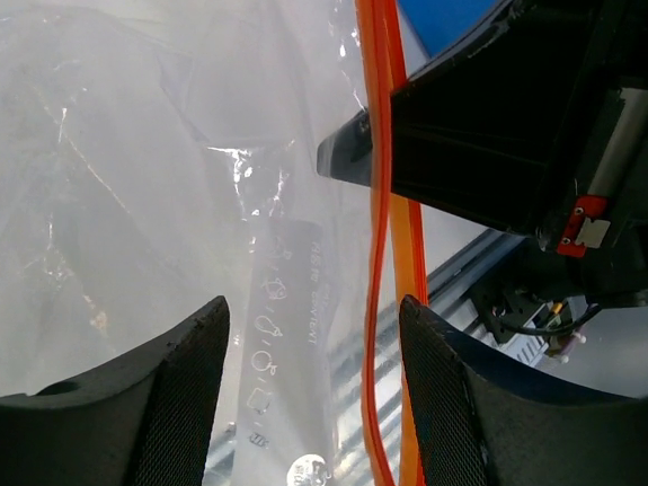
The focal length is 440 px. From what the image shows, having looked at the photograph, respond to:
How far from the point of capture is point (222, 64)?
1.215 ft

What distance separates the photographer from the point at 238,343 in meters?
0.33

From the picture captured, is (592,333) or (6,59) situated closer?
(6,59)

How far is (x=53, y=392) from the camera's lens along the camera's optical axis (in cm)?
7.2

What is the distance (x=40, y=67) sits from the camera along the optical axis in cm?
29.9

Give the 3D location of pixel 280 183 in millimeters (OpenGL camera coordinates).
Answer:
(-38, 52, -376)

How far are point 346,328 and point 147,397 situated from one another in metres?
0.31

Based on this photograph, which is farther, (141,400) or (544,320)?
(544,320)

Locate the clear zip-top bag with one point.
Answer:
[124, 183]

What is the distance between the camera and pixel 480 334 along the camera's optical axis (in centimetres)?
45.3

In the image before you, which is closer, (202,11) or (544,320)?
(202,11)

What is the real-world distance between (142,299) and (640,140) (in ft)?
0.96

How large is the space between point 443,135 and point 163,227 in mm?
241

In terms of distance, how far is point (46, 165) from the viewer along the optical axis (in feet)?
0.95

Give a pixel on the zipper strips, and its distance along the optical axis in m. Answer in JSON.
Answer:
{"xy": [407, 264], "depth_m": 0.178}

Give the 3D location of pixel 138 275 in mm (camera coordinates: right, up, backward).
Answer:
(-132, -22, -307)

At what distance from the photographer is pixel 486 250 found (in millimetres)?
497

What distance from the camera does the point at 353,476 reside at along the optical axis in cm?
35.5

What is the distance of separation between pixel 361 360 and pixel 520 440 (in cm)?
32.9
